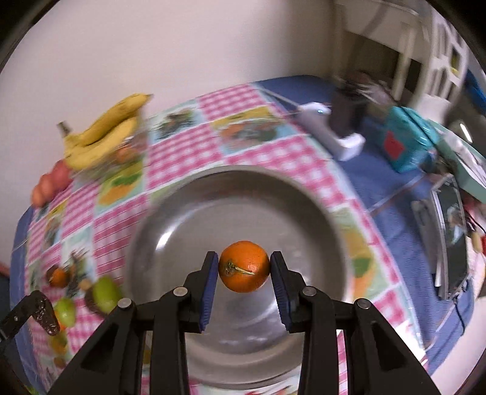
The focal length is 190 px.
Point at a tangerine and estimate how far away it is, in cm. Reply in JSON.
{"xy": [243, 268], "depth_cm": 10.5}
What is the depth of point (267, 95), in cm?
33.6
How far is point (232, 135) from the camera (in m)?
0.278
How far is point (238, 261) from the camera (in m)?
0.107
